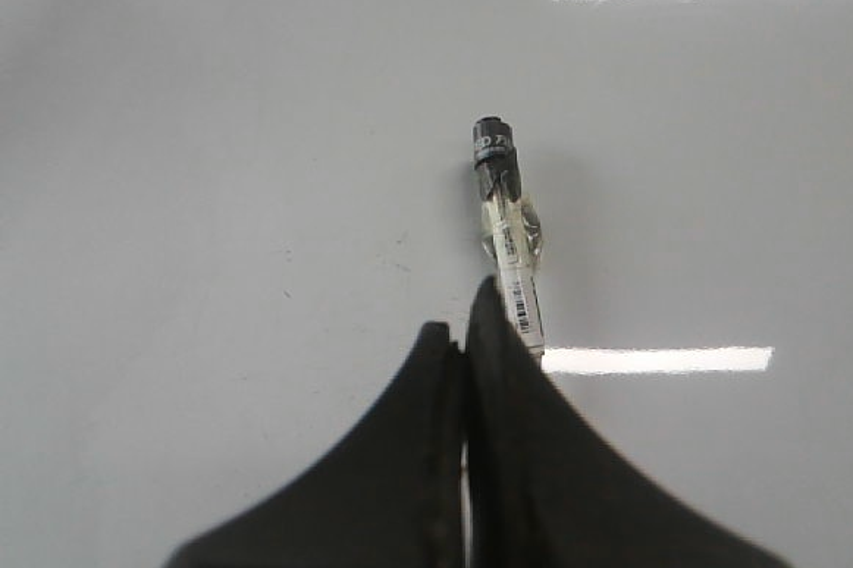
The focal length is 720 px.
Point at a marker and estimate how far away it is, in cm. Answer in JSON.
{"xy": [508, 229], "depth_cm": 33.8}
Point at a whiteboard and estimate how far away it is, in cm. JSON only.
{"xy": [220, 153], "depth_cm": 37.5}
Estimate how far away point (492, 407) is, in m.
0.095
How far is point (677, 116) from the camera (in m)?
0.378
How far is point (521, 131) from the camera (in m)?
0.377
